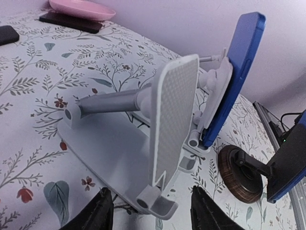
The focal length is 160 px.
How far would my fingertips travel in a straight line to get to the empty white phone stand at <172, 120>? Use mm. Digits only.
50
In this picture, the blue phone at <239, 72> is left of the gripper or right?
right
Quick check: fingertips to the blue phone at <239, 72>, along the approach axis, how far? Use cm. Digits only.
6
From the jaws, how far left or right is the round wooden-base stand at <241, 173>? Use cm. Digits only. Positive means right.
+12
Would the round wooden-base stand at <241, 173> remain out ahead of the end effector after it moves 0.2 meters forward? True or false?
False.
